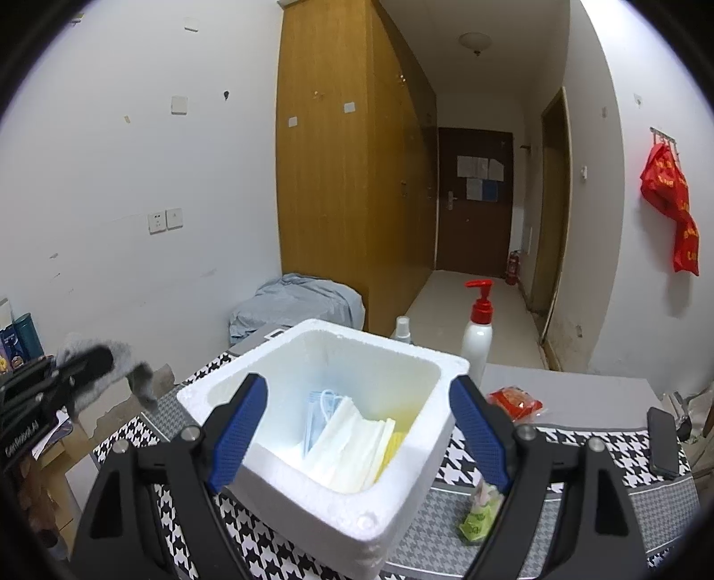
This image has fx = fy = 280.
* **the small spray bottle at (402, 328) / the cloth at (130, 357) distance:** 33 centimetres.
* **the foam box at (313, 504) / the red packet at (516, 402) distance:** 35 centimetres.
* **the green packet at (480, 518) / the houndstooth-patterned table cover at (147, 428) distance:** 46 centimetres.
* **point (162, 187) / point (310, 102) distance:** 93 centimetres.
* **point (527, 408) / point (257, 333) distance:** 56 centimetres.
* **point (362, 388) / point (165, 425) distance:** 33 centimetres.
